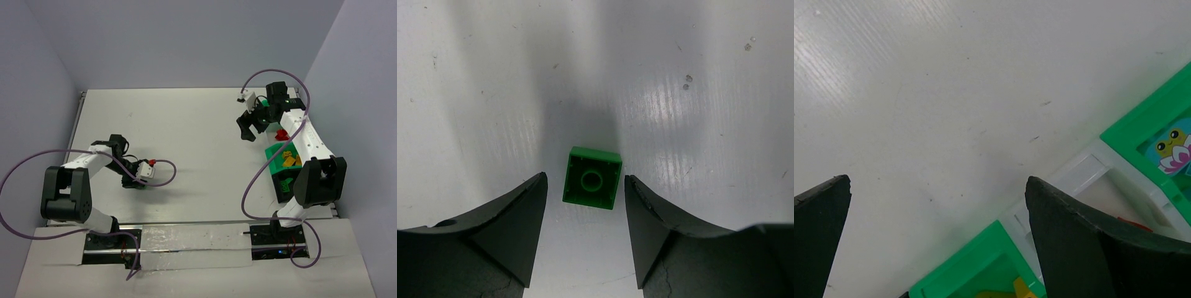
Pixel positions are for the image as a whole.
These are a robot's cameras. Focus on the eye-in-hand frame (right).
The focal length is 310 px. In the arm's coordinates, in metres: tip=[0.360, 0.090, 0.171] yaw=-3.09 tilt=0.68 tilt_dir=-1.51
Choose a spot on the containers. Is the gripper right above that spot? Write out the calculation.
Containers: at (957, 281)
Going straight down, the gripper lands at: (945, 132)
Offset right in the picture ≈ 0.012 m
Offset up in the picture ≈ -0.137 m
Picture right, in the arm's axes = (cos(yaw), sin(yaw)) = (cos(-3.09), sin(-3.09)) = (-0.999, -0.052)
Picture up, in the arm's axes = (-sin(yaw), cos(yaw)) = (0.052, -0.999)
Move = offset right × picture right + offset up × picture up = 0.012 × (-0.999, -0.052) + (-0.137) × (0.052, -0.999) = (-0.019, 0.136) m
Goal = tip + move = (0.360, 0.090) + (-0.019, 0.136) = (0.341, 0.226) m
Distance to move = √((-0.019)² + 0.136²) = 0.137 m
Lined up (within 0.02 m)? 0.137 ≥ 0.02, so no
